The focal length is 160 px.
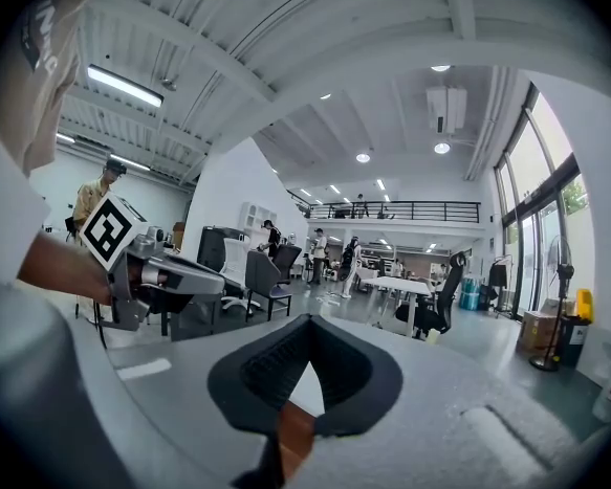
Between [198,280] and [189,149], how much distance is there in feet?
13.416

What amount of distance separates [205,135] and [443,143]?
6225 mm

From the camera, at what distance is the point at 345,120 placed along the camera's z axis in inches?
181.54

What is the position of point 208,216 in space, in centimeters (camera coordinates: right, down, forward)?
(-180.1, -51.6, 265.3)

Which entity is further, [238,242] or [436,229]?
[436,229]

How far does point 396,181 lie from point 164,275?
7.856 metres

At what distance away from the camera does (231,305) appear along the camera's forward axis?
1.939 metres

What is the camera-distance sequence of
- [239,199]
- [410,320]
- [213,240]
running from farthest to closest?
[239,199] → [213,240] → [410,320]

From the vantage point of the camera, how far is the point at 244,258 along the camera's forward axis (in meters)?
1.707

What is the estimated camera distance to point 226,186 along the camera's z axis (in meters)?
3.159

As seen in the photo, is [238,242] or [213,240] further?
[213,240]

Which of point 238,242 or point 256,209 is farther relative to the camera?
point 256,209

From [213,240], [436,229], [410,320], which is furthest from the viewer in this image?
[436,229]

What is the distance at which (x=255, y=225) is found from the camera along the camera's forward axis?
3.947 meters

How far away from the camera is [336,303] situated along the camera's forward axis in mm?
3170

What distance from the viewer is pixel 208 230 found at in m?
2.282

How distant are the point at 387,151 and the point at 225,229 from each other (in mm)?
6568

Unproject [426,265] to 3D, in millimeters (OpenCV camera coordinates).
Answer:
(5402, 967, 6084)

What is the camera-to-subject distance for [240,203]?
11.815 feet

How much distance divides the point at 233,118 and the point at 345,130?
4764 millimetres

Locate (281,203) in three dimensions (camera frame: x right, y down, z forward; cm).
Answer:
(-74.1, -125.2, 474.6)

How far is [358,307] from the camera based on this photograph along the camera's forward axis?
3070 millimetres

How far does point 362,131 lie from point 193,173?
5674 mm
